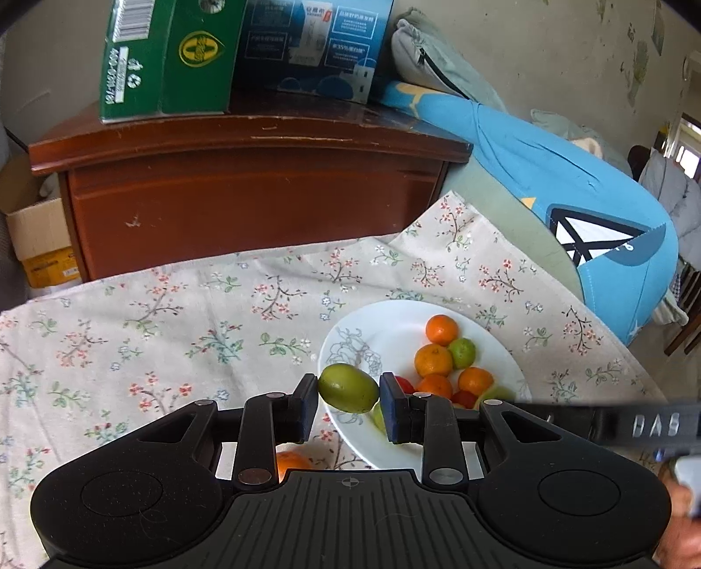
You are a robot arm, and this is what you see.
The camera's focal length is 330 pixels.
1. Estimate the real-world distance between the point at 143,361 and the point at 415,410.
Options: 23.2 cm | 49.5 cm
23.2 cm
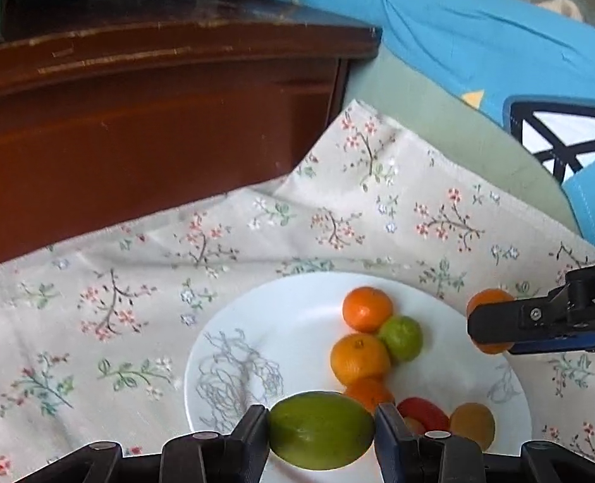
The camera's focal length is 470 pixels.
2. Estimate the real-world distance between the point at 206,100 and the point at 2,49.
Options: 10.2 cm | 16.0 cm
16.0 cm
